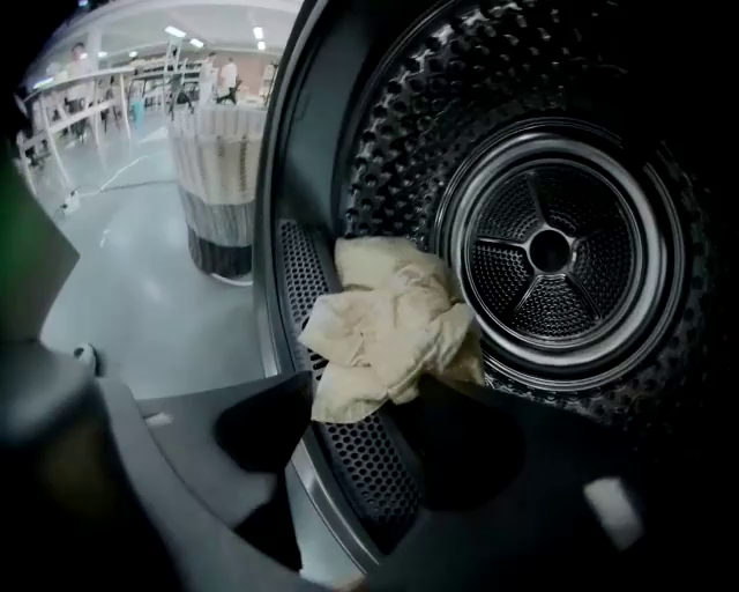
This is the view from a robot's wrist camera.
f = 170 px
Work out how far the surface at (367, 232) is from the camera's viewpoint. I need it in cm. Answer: Approximately 34.3 cm.
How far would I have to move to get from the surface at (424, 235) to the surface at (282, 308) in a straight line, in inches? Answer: Approximately 15.5 in.
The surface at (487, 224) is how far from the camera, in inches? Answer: Approximately 14.2 in.
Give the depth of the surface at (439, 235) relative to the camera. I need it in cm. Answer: Approximately 42.9 cm.
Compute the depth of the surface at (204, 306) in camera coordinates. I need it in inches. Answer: Approximately 14.3 in.
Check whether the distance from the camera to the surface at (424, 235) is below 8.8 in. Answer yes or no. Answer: No.
